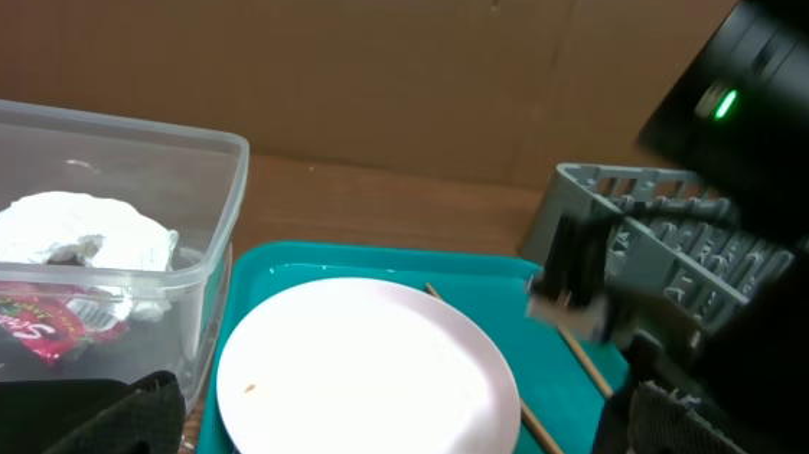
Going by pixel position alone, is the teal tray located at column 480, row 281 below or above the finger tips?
above

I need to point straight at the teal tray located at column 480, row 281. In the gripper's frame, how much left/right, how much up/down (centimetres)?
right 6.7, down 16.4

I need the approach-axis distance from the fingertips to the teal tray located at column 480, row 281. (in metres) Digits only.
0.306

